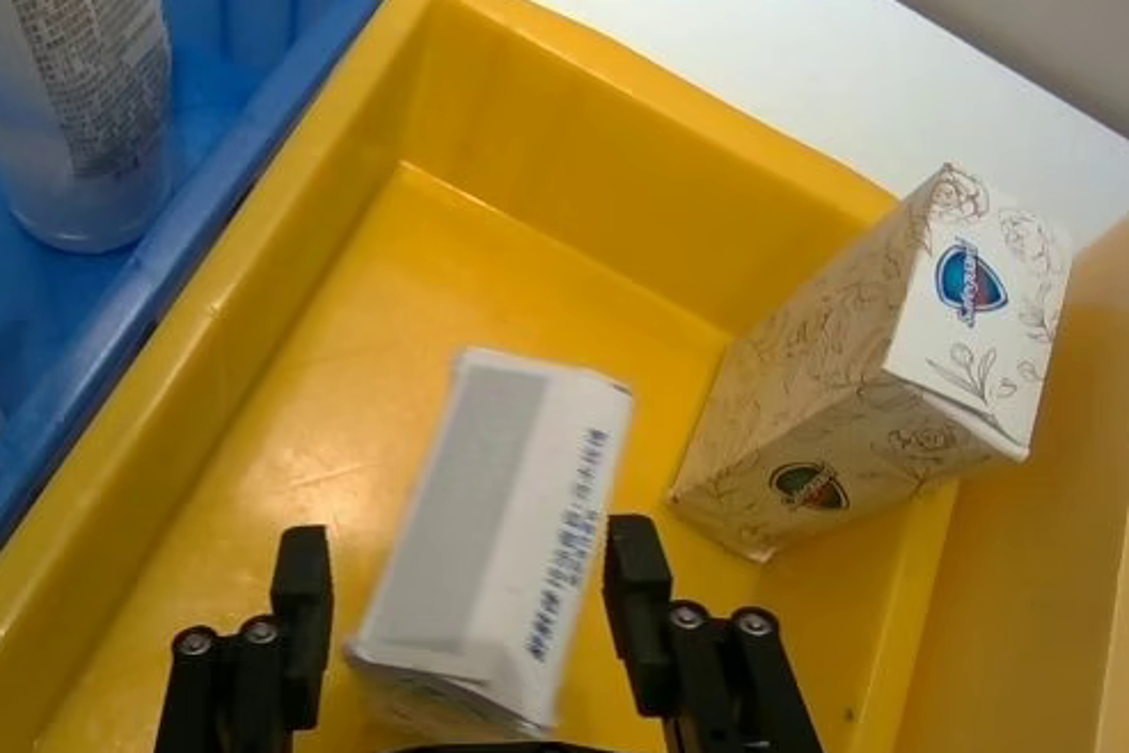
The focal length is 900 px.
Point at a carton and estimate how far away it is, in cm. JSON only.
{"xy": [878, 387], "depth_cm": 18.0}
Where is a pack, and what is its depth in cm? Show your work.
Pixel: (500, 518)
Edges: (402, 526), (589, 572)
Apparent size = √((589 − 402)² + (572 − 526)²) = 193 px
Physical size ≈ 3.5 cm
Distance = focal length × physical size / apparent size = 900 × 3.5 / 193 = 16.3 cm
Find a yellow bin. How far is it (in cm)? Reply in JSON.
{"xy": [454, 262], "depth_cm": 27.6}
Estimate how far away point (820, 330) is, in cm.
21.7
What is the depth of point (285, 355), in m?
0.26
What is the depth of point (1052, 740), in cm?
15.4
